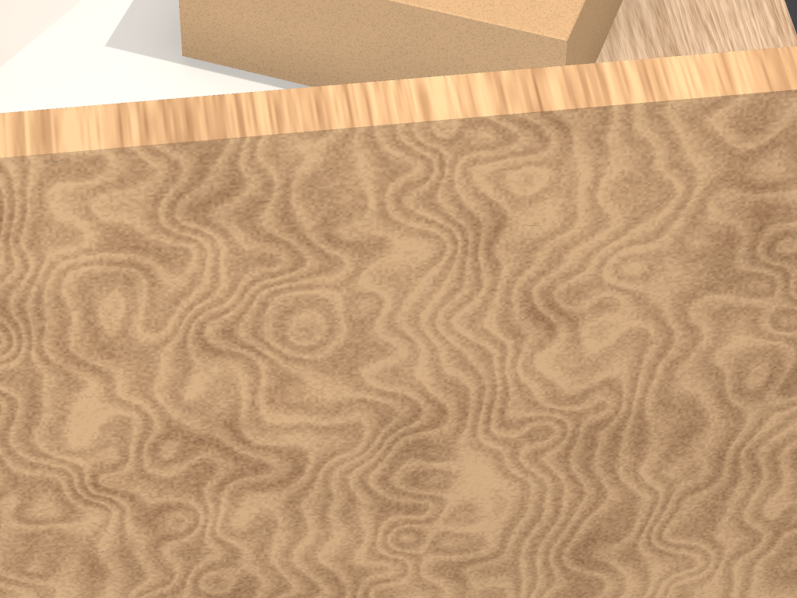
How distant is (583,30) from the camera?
4.916ft

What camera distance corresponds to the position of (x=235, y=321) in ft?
2.930

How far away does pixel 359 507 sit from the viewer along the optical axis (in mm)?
972

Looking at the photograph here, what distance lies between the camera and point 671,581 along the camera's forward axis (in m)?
1.029

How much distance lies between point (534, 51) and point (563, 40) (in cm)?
2.0

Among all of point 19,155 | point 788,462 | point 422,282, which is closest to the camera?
point 19,155

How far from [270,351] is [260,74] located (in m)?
0.664

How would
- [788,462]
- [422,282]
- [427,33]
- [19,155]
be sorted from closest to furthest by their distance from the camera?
[19,155] < [422,282] < [788,462] < [427,33]

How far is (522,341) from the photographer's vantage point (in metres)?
0.919

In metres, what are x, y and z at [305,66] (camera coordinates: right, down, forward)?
(-0.052, -0.131, 1.537)

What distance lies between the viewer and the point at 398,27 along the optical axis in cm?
149.3

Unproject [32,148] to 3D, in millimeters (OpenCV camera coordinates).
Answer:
(-111, -46, 830)

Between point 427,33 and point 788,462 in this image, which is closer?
point 788,462

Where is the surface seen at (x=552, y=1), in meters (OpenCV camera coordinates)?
(0.083, -0.162, 1.480)

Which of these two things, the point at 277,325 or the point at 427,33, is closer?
the point at 277,325

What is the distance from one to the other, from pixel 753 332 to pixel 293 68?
2.135 ft

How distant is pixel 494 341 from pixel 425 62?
0.605m

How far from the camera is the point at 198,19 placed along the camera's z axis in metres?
1.538

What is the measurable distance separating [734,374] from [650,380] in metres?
0.030

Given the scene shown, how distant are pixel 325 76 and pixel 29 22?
0.183 metres

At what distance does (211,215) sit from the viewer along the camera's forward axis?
0.856 m

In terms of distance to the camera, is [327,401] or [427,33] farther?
[427,33]

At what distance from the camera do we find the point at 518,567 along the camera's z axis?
1010 millimetres
